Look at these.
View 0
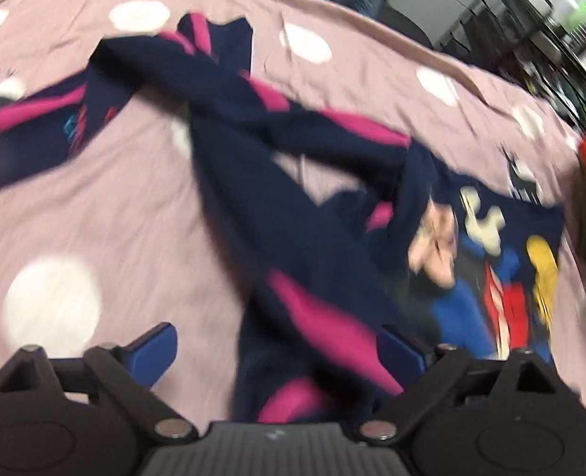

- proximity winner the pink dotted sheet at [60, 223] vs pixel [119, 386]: Pixel [119, 386].
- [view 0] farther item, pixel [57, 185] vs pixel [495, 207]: Pixel [495, 207].
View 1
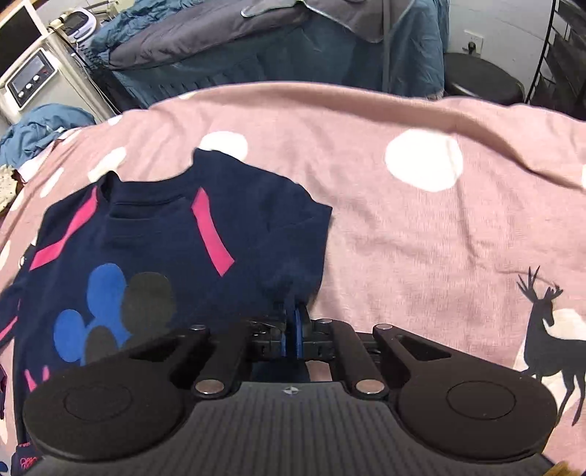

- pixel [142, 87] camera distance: 874 millimeters.
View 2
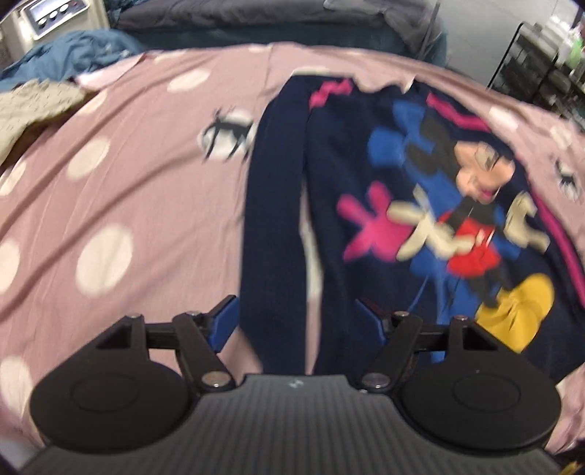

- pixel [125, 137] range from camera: 296 millimeters.
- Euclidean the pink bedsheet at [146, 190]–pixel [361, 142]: 246 millimeters.
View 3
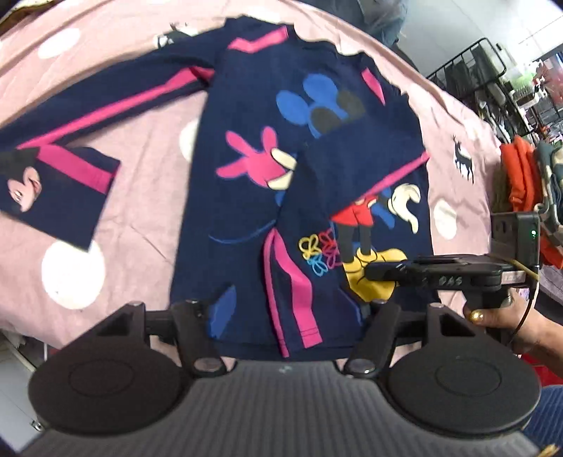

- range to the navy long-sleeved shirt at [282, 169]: 295 millimeters.
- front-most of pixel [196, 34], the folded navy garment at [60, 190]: The folded navy garment at [60, 190].
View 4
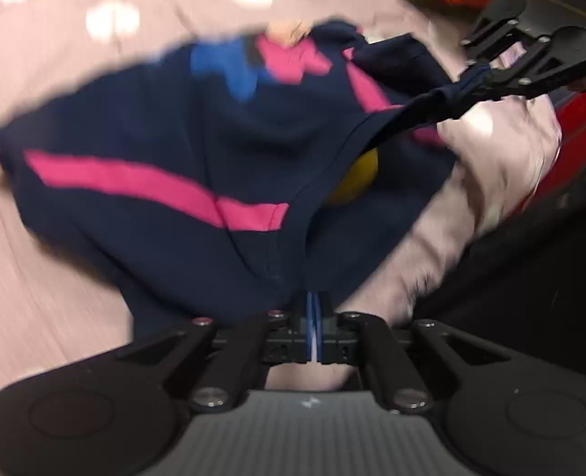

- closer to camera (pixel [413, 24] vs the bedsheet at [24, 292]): The bedsheet at [24, 292].
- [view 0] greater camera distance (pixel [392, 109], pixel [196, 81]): Pixel [392, 109].
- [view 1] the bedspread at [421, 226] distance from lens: 165 millimeters.
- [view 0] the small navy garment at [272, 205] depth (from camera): 237 millimeters.
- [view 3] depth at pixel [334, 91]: 369 millimeters.
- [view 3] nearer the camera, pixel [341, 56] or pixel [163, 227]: Pixel [163, 227].
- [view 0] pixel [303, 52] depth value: 352 millimeters.
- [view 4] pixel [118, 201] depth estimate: 207 millimeters.
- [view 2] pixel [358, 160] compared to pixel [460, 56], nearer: Pixel [358, 160].
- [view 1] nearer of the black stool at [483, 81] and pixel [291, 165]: Pixel [291, 165].
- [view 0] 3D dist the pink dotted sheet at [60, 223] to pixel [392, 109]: 344 millimeters.
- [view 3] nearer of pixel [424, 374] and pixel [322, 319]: Pixel [424, 374].
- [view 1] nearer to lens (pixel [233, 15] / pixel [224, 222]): Pixel [224, 222].
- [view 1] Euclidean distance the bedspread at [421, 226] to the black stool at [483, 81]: 761 millimeters.
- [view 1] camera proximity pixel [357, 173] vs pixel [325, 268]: Pixel [325, 268].
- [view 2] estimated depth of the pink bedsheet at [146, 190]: 258 millimeters.
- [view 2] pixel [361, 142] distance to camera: 296 millimeters.
